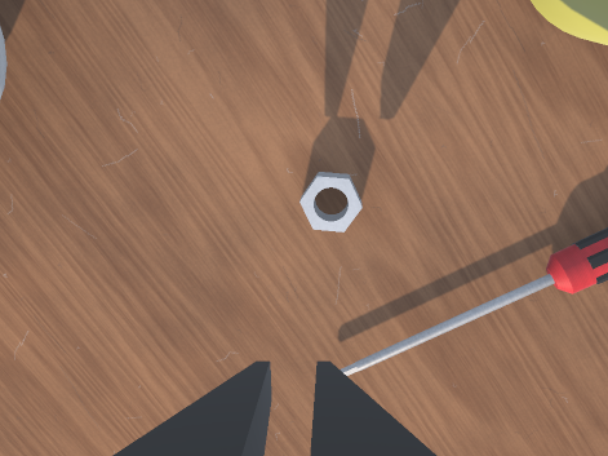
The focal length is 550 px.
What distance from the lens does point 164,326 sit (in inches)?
7.26

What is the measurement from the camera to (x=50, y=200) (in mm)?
176

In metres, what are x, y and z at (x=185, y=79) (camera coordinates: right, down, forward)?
(-0.035, -0.044, 0.163)

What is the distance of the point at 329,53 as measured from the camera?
0.158 meters

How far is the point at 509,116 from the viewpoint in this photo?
159 mm

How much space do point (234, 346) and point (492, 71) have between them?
118mm

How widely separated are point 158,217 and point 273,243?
0.037 metres

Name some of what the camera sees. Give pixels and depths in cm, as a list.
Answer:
- screwdriver (599, 256): 15.4 cm
- nut (323, 217): 16.4 cm

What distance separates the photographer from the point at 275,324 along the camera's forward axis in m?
0.181

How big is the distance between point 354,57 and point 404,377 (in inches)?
4.10

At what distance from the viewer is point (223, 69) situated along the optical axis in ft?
0.529

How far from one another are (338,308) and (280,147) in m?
0.055

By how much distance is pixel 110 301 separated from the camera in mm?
183

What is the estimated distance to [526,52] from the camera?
154 millimetres

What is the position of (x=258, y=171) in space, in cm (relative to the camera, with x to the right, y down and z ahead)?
(-1.4, -1.7, 16.8)
